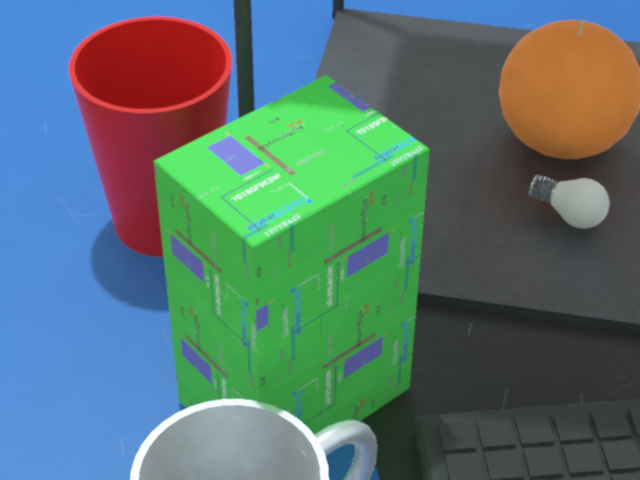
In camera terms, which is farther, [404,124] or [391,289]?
[404,124]

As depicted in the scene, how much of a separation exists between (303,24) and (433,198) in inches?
8.08

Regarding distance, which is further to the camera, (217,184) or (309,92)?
(309,92)

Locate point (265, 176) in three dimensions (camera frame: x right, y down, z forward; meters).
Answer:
(-0.023, -0.027, 0.553)

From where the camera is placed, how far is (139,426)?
2.169 ft

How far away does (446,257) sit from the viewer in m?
0.739

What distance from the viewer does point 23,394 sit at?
676 mm

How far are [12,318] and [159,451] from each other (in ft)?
0.634

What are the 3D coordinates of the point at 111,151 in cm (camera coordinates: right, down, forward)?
(-10.9, -4.6, 69.1)

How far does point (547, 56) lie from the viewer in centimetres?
75.6

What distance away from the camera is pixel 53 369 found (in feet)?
2.257

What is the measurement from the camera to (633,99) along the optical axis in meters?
0.762

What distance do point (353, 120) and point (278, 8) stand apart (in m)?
0.370

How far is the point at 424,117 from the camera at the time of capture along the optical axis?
0.830 m

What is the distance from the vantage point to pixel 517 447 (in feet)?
2.082

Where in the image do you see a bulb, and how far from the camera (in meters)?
(573,199), 0.740 meters

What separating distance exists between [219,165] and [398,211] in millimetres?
82

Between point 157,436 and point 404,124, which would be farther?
point 404,124

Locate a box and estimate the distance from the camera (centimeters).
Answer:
(295,257), 54.6 centimeters
